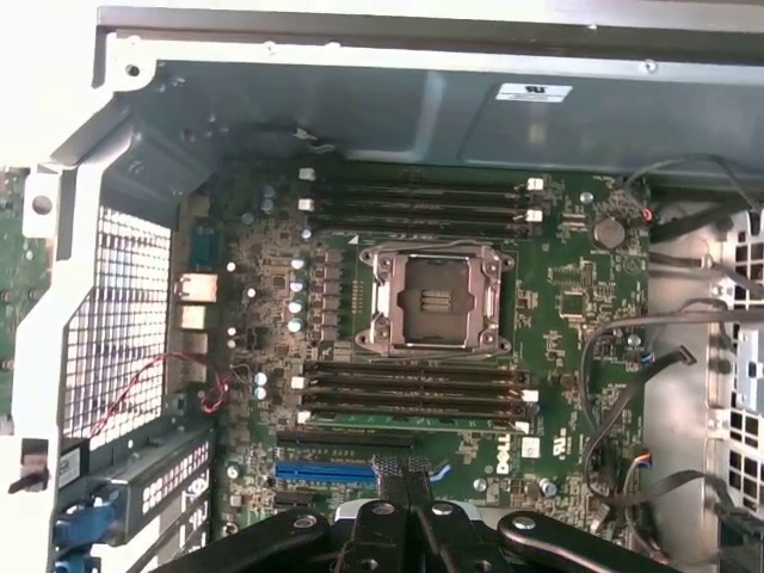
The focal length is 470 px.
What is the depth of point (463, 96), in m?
0.215
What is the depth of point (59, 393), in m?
0.168
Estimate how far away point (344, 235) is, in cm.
31.8
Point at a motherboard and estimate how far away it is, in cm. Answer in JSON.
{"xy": [410, 309], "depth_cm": 31.3}
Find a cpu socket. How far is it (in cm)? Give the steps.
Position in the image: (436, 291)
Endpoints: (373, 299), (499, 299)
Size in the image = 499 - 373 = 126 px
Real size ≈ 8.4 cm
Distance from the camera = focal length · real size / size in the image = 470 · 8.4 / 126 = 31.3 cm
